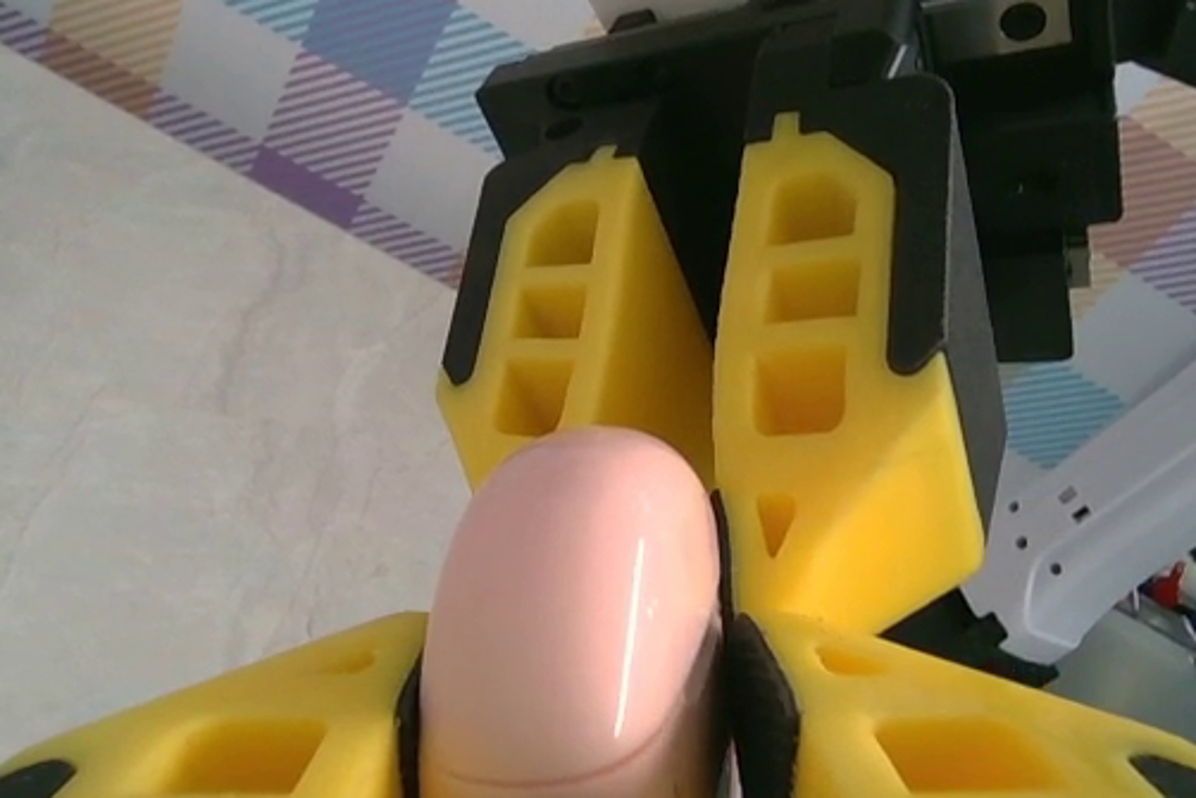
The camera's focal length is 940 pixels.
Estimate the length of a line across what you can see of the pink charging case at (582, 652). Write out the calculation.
Real size ≈ 2.4 cm
Edge pixels: (425, 652), (720, 652)
Size in pixels = 720 - 425 = 295 px
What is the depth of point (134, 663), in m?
0.373
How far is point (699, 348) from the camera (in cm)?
14.1
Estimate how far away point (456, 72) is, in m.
0.684
